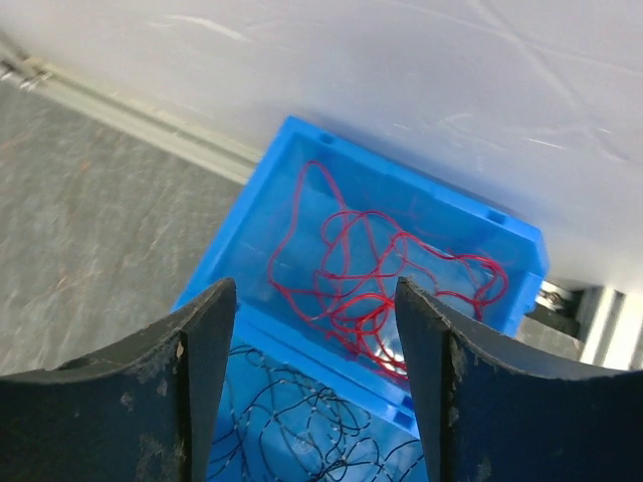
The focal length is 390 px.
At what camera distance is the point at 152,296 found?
1.278 feet

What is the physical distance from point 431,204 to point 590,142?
4.42 inches

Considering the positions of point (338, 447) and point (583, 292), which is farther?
point (583, 292)

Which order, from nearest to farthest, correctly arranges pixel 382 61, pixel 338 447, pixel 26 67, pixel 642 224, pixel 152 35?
pixel 382 61 < pixel 642 224 < pixel 152 35 < pixel 338 447 < pixel 26 67

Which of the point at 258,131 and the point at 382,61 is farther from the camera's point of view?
the point at 258,131

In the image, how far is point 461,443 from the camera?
0.08m

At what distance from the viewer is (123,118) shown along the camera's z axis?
444 millimetres

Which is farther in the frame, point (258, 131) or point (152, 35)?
point (258, 131)

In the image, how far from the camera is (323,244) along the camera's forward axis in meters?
0.39

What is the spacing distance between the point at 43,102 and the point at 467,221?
1.588 ft

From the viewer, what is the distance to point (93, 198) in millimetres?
419

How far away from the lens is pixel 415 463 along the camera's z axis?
1.097 feet

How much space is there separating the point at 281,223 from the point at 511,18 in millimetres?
266

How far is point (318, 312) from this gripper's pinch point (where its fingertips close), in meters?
0.23

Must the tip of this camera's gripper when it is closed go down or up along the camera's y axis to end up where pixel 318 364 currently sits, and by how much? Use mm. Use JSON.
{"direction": "down", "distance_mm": 62}

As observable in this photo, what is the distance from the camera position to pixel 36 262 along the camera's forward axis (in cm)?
40.5

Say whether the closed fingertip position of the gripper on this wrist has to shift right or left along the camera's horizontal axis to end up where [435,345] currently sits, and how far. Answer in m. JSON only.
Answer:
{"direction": "right", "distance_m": 0.032}

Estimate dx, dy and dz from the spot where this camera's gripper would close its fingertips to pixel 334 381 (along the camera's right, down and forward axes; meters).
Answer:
(0.012, 0.072, 0.105)

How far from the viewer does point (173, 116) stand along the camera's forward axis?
44.4 centimetres

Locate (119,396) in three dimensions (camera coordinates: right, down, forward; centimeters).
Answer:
(-3.2, 2.5, 6.3)

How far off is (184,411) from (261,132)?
327 millimetres

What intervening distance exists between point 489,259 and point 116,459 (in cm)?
32.5

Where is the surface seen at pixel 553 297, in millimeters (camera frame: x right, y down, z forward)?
(231, 56, 386)

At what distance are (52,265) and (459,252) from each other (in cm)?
40.6

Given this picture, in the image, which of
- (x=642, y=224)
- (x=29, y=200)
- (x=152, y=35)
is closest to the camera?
(x=642, y=224)

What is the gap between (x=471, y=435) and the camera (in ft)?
0.26

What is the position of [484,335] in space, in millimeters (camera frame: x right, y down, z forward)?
(38, 22, 91)
